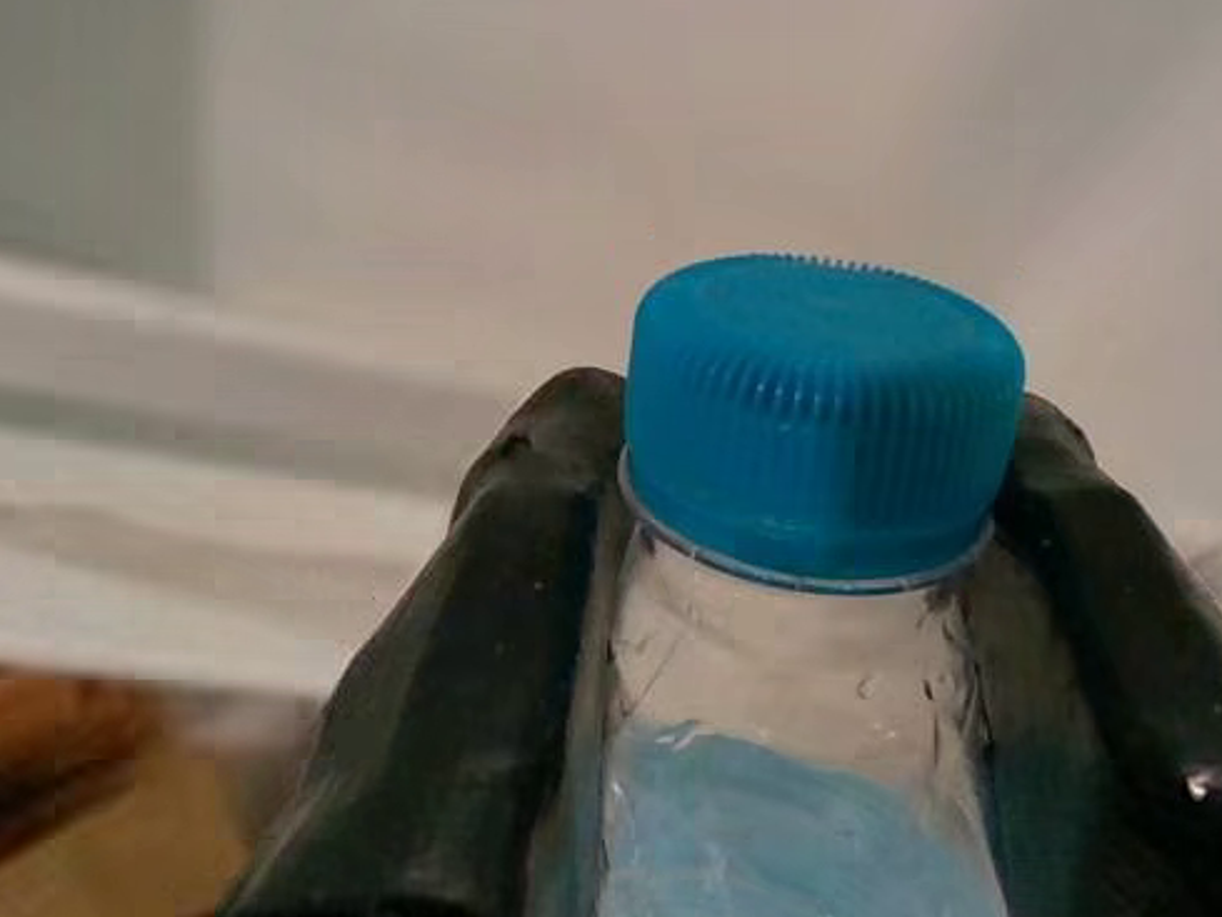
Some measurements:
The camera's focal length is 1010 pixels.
**Edge to edge, how wide is the blue cap near <825, 406>?
(A) 4.5 cm
(B) 2.8 cm
(C) 1.7 cm**
(B) 2.8 cm

